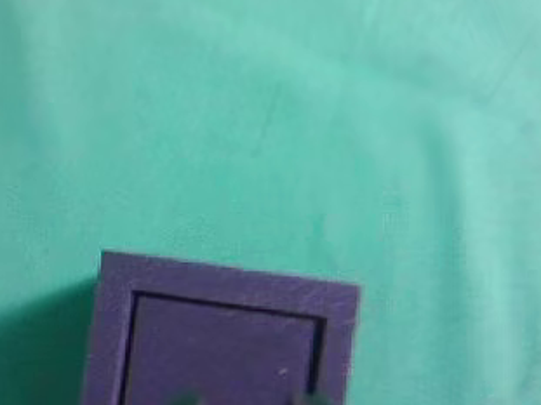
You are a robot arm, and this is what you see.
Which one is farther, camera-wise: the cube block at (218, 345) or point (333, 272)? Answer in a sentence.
Point (333, 272) is further.

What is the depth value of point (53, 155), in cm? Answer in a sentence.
That's 34.6 cm.

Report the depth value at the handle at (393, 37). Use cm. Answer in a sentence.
I can't tell, because I don't see any handle.

